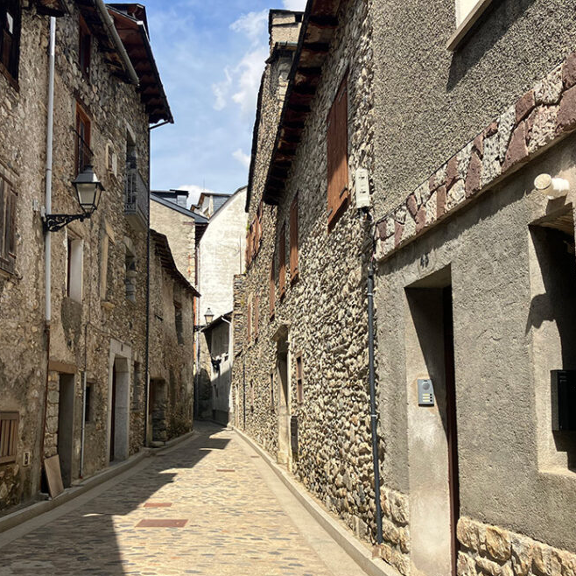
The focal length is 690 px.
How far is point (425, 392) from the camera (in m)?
5.336
